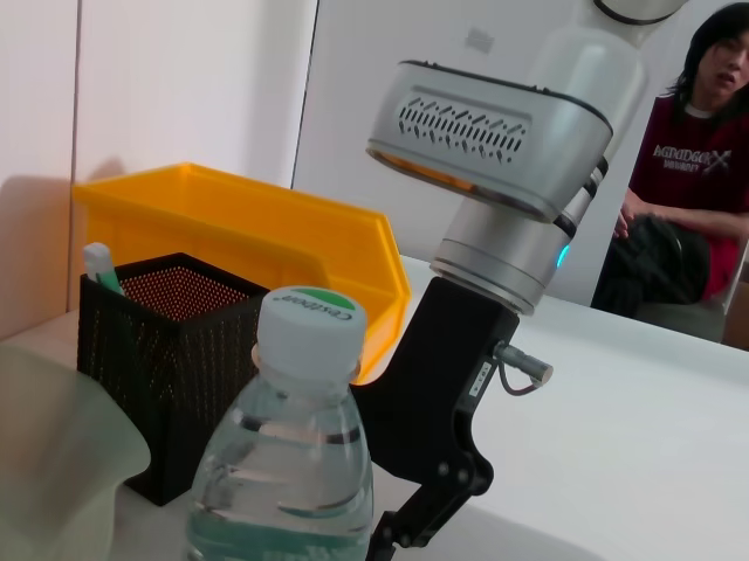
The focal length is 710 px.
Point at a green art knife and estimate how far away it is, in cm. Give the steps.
Pixel: (101, 267)
Opposite edges: (91, 243), (106, 287)
Size in pixels = √((106 − 91)² + (287 − 243)²) = 46 px
Real size ≈ 2.4 cm
Depth = focal length × real size ÷ size in pixels = 710 × 2.4 ÷ 46 = 37.0 cm
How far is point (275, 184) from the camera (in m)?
0.89
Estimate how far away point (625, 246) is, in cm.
187.3
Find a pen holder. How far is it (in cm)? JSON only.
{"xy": [165, 352], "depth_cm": 34.8}
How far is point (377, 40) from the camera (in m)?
0.86
